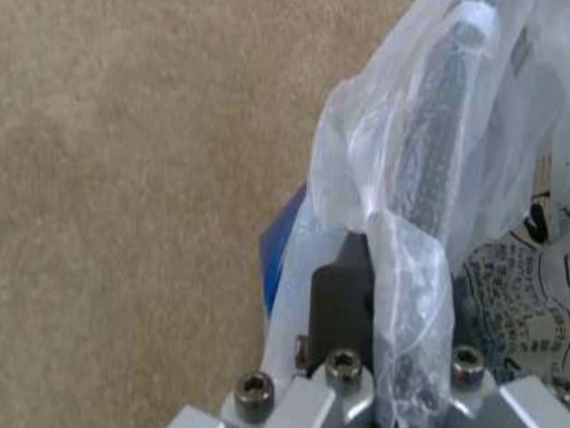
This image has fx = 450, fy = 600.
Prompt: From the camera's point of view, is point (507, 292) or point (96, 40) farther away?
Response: Point (96, 40)

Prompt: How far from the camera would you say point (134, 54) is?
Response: Approximately 46 cm

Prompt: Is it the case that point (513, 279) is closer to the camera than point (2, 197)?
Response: Yes

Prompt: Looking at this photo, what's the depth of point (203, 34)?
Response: Approximately 48 cm

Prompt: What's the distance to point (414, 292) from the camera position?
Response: Approximately 10 cm

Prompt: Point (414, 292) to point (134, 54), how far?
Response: Approximately 42 cm

